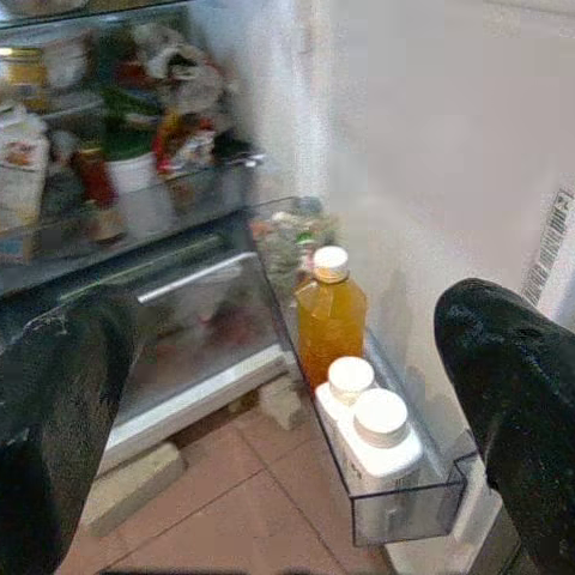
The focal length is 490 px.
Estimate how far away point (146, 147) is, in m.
0.75
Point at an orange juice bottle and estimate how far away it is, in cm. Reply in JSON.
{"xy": [331, 314], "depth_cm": 44.3}
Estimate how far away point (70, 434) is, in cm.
6.8
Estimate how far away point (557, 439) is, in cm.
6.4
